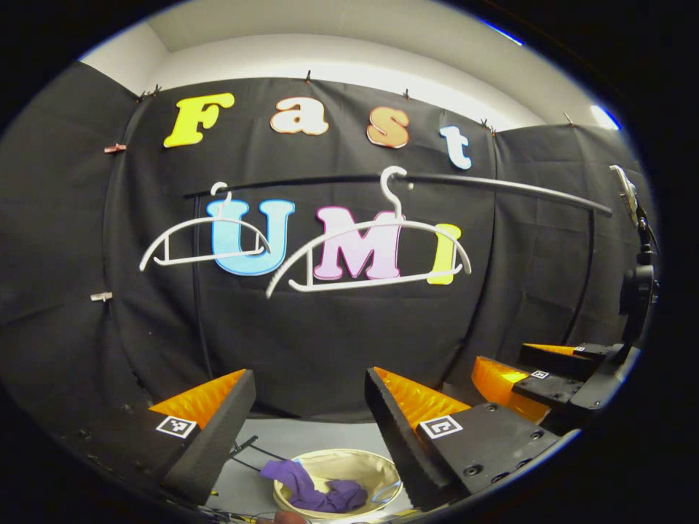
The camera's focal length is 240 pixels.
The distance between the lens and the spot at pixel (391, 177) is 32.9 cm.
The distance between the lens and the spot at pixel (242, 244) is 78.9 cm.
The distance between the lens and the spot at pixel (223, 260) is 77.5 cm.
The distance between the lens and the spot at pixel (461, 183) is 30.6 cm.
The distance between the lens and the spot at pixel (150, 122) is 55.0 cm.
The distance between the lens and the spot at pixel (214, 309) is 78.1 cm.
